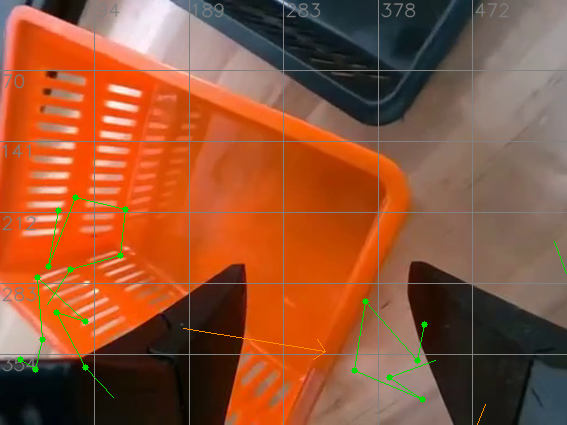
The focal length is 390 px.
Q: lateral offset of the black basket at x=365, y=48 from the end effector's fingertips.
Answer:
0.015m to the right
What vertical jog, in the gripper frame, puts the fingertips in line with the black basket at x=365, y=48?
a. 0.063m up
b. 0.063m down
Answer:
a
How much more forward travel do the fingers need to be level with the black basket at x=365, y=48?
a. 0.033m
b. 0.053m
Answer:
b
